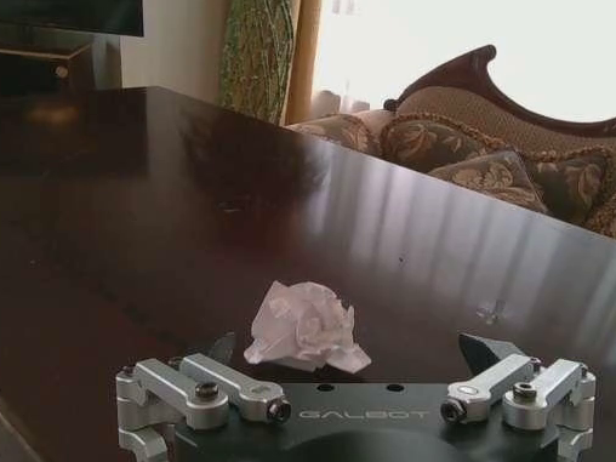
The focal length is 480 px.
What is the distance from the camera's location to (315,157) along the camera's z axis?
1.782ft

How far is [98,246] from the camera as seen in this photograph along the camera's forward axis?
31.8 centimetres

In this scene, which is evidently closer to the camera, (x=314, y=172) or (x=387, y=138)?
(x=314, y=172)

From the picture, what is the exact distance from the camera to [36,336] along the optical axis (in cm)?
23.7

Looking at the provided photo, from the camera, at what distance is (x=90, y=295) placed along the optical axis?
0.271 meters

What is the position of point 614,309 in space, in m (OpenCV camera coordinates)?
(0.213, 0.055, 0.318)

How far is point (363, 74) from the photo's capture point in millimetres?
2529

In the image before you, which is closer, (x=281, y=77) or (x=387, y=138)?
(x=387, y=138)

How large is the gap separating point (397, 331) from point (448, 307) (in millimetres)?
47

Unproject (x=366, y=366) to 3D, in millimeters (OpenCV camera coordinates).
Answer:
(31, 70, 243)

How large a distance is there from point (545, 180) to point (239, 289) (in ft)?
4.289

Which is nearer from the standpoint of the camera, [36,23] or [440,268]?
[440,268]

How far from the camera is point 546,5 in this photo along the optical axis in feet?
6.297

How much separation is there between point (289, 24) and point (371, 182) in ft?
5.578

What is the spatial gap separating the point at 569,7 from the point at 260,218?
2060 millimetres

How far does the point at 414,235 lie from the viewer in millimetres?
385

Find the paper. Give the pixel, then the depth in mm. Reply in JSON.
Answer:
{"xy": [304, 325], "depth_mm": 233}

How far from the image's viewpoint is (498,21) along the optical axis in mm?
2044
